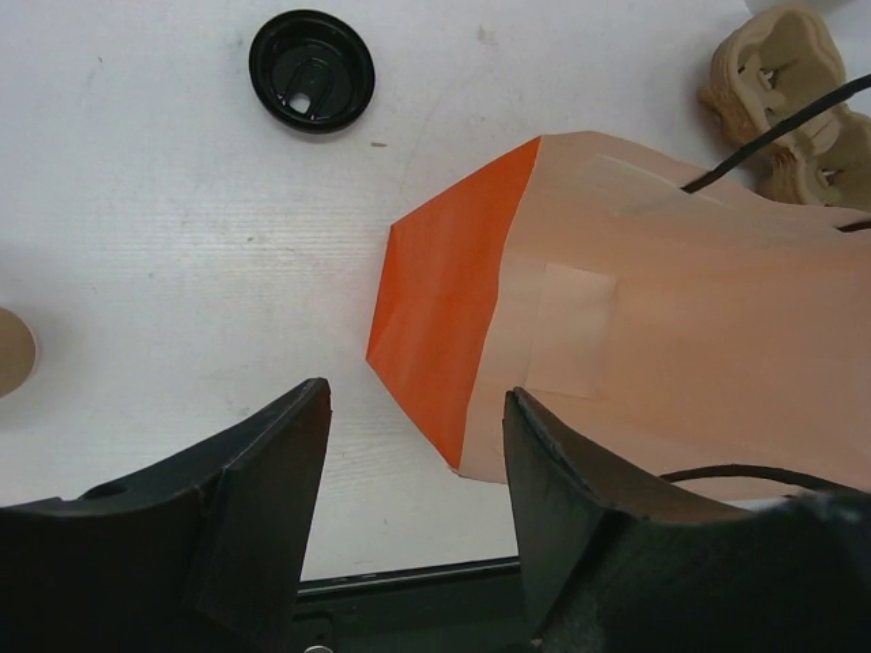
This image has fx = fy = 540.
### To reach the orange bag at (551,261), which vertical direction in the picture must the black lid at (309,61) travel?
down

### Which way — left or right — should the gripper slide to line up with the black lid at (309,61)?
left

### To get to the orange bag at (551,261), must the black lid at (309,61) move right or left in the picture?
right

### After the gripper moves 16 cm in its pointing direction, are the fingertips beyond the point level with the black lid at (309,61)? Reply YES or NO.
NO

